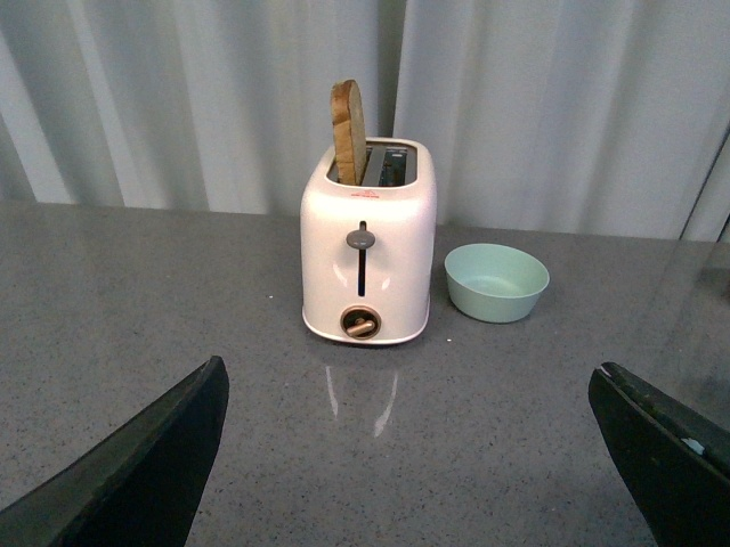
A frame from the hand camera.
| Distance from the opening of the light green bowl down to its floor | 43 mm |
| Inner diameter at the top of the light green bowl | 121 mm |
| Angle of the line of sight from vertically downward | 60 deg |
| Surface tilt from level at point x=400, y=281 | 88 deg |
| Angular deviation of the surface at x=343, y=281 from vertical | 0 deg |
